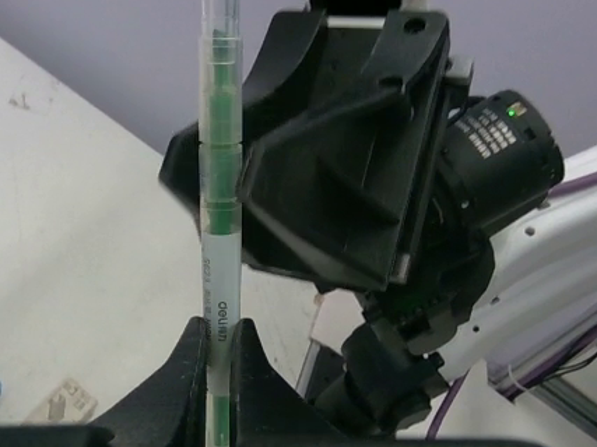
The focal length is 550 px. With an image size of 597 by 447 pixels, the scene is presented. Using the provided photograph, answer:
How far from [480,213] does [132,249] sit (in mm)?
395

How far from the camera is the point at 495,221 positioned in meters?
0.287

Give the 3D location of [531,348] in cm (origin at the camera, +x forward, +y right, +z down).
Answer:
(76.7, 32.0, 17.3)

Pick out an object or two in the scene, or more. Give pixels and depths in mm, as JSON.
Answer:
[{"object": "thin pen", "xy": [220, 208], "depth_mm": 123}]

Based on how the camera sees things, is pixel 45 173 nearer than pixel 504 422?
Yes

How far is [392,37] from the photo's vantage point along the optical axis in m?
0.195

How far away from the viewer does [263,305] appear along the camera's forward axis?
0.623 metres

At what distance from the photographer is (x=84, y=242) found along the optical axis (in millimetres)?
532

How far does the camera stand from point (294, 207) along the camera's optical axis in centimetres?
13.9

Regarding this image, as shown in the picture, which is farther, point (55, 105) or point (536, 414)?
point (536, 414)

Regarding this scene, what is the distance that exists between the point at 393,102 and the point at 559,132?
21.31 inches

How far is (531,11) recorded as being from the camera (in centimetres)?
60.8

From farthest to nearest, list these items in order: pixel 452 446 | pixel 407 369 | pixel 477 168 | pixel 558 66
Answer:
1. pixel 558 66
2. pixel 407 369
3. pixel 477 168
4. pixel 452 446

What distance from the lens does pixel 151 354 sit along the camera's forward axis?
479 millimetres

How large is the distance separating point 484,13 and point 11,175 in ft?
1.728

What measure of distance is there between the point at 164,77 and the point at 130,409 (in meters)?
0.702

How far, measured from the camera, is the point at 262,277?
2.161 ft

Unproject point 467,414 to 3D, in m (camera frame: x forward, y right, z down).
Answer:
(0.696, 0.215, 0.244)
